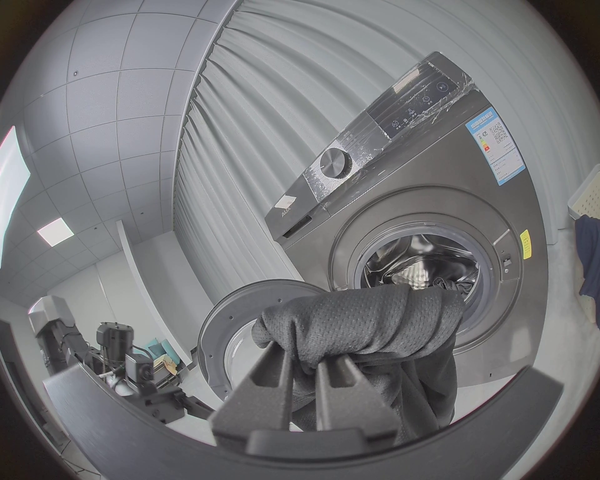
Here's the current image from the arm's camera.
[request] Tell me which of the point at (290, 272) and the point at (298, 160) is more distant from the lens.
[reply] point at (290, 272)
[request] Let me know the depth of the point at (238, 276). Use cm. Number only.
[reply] 192.3
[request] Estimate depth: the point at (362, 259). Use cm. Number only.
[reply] 35.6
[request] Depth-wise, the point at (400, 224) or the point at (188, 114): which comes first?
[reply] point at (400, 224)
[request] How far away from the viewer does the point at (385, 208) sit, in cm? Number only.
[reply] 28.8
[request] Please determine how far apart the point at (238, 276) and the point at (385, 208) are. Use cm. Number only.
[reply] 195.9
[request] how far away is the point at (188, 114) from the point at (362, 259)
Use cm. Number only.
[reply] 257.7
